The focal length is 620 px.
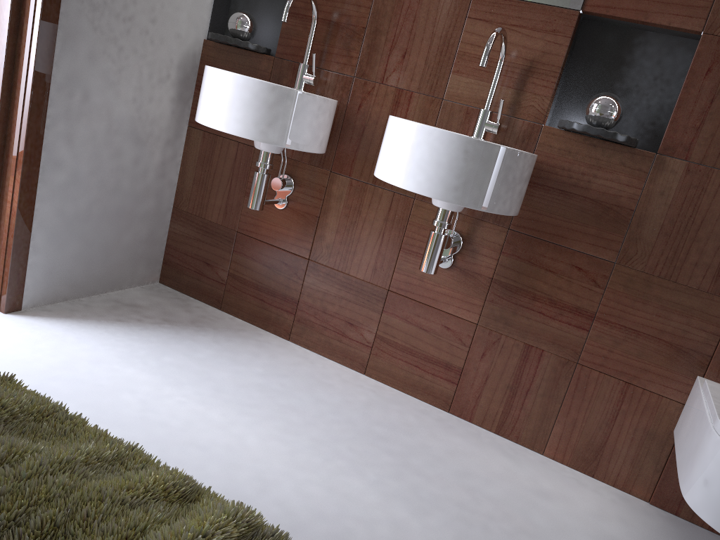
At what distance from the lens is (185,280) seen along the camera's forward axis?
244cm

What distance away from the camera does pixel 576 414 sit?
1870 millimetres

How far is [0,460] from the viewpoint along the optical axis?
0.53 metres

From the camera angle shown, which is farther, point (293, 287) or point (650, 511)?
point (293, 287)

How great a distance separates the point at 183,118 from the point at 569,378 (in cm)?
162

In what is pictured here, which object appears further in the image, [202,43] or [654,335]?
[202,43]

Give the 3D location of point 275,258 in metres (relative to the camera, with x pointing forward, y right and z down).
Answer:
(2.25, -0.31, -0.04)

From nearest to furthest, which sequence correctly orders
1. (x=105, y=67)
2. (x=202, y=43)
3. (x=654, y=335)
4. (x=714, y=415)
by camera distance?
(x=714, y=415) → (x=654, y=335) → (x=105, y=67) → (x=202, y=43)

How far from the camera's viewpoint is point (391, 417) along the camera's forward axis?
1915mm

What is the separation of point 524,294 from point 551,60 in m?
0.68

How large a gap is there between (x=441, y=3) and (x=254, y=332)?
4.17 ft

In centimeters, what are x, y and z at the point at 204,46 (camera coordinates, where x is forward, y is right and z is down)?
(227, -56, -81)

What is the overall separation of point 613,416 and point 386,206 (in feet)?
3.09

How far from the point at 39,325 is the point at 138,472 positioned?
4.98 feet

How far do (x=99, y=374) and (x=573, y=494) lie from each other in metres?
1.36

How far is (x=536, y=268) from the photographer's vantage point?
187 cm

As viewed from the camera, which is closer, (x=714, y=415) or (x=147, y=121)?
(x=714, y=415)

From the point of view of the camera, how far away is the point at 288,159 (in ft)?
7.14

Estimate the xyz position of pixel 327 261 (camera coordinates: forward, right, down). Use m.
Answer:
(2.16, -0.11, -0.03)

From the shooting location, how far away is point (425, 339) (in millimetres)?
2046

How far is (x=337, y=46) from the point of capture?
2.05 m

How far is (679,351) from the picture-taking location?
1.73 metres

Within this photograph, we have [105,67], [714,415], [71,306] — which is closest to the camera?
[714,415]
